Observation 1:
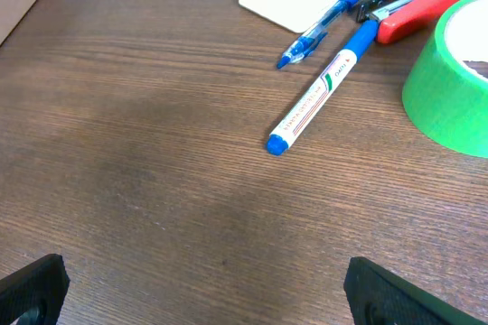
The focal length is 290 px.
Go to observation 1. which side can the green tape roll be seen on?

Right.

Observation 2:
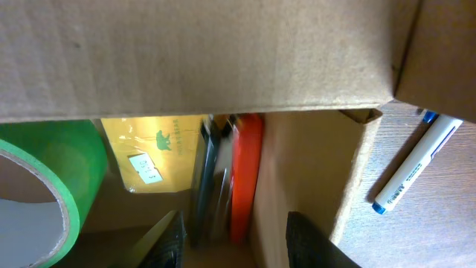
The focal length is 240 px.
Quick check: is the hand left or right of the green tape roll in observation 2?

Right.

